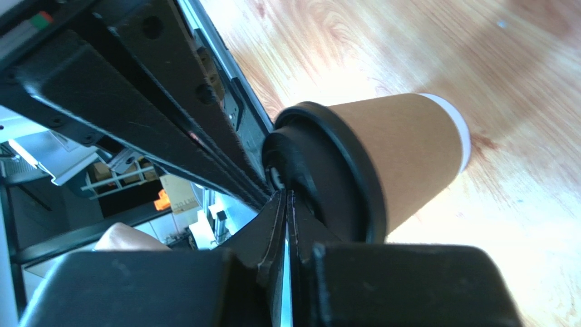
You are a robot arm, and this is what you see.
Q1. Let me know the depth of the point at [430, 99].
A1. 16.9cm.

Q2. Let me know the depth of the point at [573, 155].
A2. 13.0cm.

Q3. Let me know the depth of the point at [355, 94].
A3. 23.8cm.

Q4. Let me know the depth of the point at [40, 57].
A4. 8.7cm.

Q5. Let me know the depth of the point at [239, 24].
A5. 38.6cm.

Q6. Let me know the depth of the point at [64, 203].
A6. 426.7cm.

